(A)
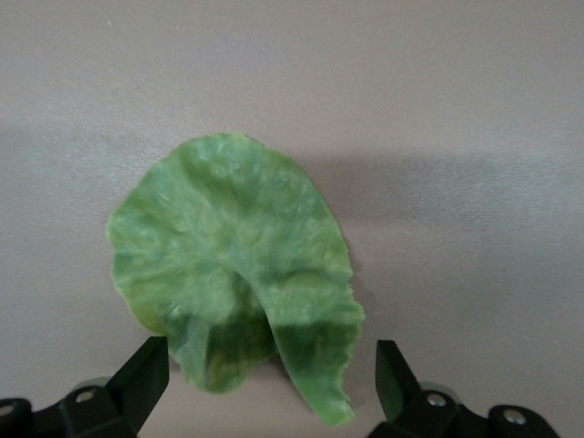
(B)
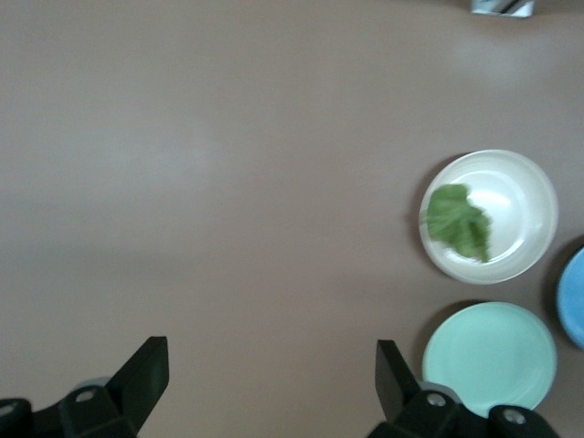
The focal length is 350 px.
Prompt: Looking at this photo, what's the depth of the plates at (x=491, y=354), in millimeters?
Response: about 548 mm

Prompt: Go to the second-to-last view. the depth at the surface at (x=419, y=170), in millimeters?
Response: about 165 mm

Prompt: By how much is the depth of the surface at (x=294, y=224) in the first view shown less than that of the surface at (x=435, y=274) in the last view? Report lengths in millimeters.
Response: 390 mm

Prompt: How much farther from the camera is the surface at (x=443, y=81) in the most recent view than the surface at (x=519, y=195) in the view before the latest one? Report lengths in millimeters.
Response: 355 mm

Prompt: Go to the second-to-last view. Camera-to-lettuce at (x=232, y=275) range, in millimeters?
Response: about 161 mm

